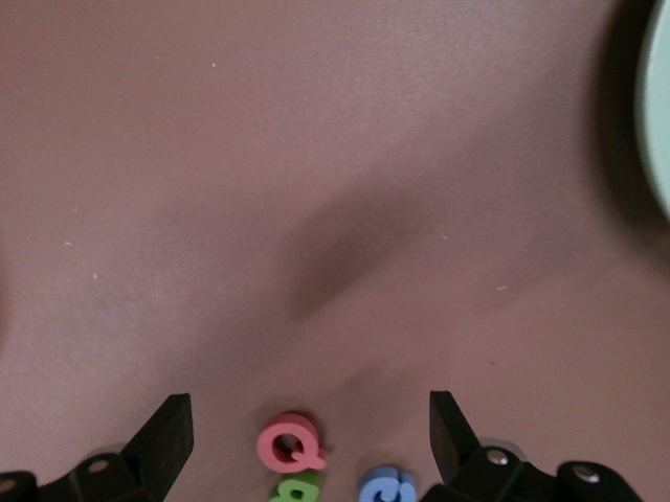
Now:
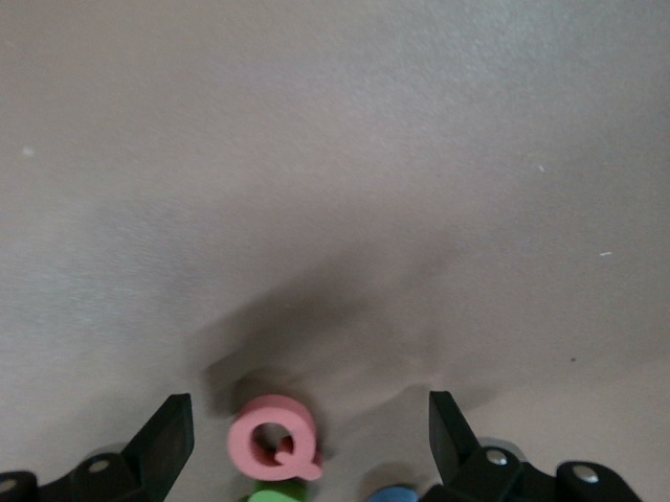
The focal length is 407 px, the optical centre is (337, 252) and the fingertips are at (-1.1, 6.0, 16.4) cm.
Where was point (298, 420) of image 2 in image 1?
[305, 430]
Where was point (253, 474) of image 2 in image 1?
[278, 469]
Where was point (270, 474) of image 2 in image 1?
[290, 468]
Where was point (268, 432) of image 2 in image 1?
[285, 440]
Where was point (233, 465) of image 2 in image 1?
[264, 465]
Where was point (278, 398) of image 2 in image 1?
[289, 416]
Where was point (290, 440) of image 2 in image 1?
[300, 444]
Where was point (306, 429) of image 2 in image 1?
[310, 435]
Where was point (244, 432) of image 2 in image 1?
[268, 441]
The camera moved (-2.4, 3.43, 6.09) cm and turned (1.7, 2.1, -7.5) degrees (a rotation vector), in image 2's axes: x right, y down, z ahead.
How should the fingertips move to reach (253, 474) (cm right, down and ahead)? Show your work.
Match in image 1: (278, 469)
Lens distortion: small
Without the rotation = (278, 469) rotated by (-1.7, -2.1, 7.5) degrees = (232, 476)
Disparity in x = 232 - 253 = -21 px
Pixels from centre = 232 - 337 = -105 px
Depth = (focal length · move right - pixels from centre · move ahead) / disparity = (407 · (-2.4) - (-105) · 6.09) / (-21) = (-976.8 - (-639.45)) / (-21) = -337.35 / (-21) = 16.1 cm
Right of the camera = (x - centre x) · depth / focal length = (253 - 337) · 16.1 / 407 = -3.3 cm
Down from the camera = (y - centre y) · depth / focal length = (474 - 252) · 16.1 / 407 = 8.8 cm
Offset = (right, down, depth) - fingertips = (-3.3, 8.8, 16.1) - (-1.1, 6.0, 16.4) = (-2.2, 2.8, -0.3) cm
Between the fingers? no
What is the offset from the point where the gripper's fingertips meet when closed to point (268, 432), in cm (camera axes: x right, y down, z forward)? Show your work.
Match in image 1: (285, 440)
Lens distortion: small
Without the rotation = (285, 440) rotated by (-1.7, -2.1, 7.5) degrees = (243, 447)
Disparity in x = 243 - 268 = -25 px
Pixels from centre = 243 - 337 = -94 px
Depth = (focal length · move right - pixels from centre · move ahead) / disparity = (407 · (-2.4) - (-94) · 6.09) / (-25) = (-976.8 - (-572.46)) / (-25) = -404.34 / (-25) = 16.2 cm
Right of the camera = (x - centre x) · depth / focal length = (268 - 337) · 16.2 / 407 = -2.7 cm
Down from the camera = (y - centre y) · depth / focal length = (432 - 252) · 16.2 / 407 = 7.2 cm
Offset = (right, down, depth) - fingertips = (-2.7, 7.2, 16.2) - (-1.1, 6.0, 16.4) = (-1.6, 1.2, -0.2) cm
Between the fingers? maybe
